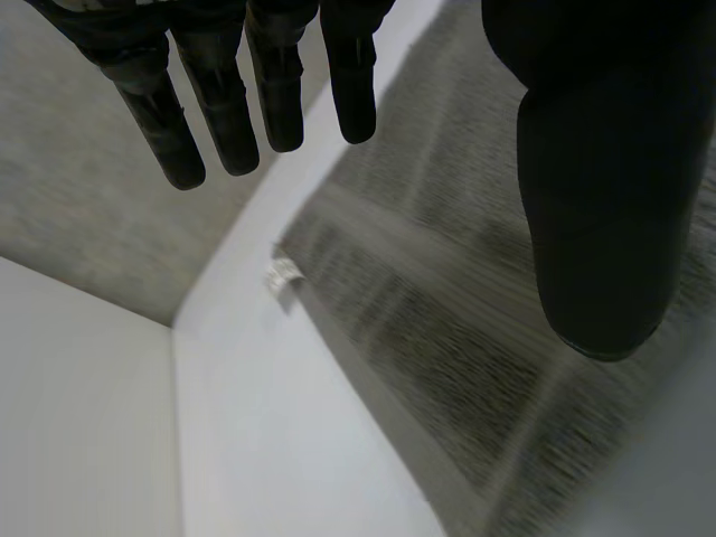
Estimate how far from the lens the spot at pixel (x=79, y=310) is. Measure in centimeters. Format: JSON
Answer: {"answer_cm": 58.6}
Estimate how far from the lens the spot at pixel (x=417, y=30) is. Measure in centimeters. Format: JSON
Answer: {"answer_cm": 51.3}
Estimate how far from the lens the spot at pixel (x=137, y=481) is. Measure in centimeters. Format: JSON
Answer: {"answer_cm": 38.9}
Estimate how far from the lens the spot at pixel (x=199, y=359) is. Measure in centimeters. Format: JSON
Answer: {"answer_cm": 52.8}
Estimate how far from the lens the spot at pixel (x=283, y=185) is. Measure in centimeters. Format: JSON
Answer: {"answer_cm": 62.1}
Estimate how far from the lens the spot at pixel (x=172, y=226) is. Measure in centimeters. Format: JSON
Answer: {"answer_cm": 66.6}
